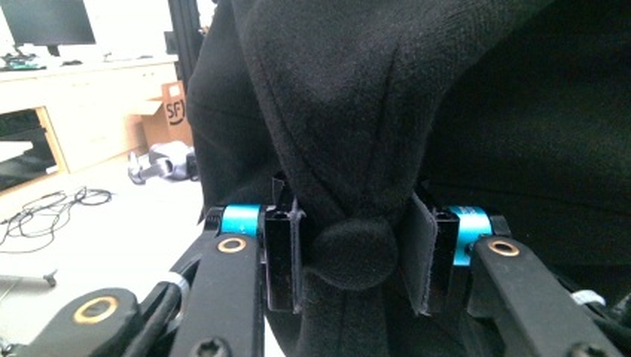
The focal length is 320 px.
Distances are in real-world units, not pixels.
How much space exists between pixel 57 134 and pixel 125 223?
105.1 cm

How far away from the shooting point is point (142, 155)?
9.887ft

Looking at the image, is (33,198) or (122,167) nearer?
(33,198)

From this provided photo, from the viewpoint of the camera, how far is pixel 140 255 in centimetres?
168.8

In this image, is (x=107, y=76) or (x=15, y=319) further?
(x=107, y=76)

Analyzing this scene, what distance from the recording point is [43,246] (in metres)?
1.77

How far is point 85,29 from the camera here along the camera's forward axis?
2.83 m

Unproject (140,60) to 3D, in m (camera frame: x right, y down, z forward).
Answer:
(-1.676, -1.133, 3.071)

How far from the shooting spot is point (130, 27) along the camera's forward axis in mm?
3243

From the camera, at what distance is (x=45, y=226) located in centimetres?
194.6

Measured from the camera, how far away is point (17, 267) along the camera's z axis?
5.206ft

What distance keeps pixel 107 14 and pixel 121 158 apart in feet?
4.57

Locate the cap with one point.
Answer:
(350, 112)

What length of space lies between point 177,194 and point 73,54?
5.516ft

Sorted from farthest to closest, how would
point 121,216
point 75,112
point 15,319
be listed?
point 75,112 → point 121,216 → point 15,319

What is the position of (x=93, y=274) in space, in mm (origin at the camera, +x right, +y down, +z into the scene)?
(-1082, 466, 1555)

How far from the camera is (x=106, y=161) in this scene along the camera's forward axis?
276.0 centimetres

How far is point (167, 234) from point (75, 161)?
130.6 cm
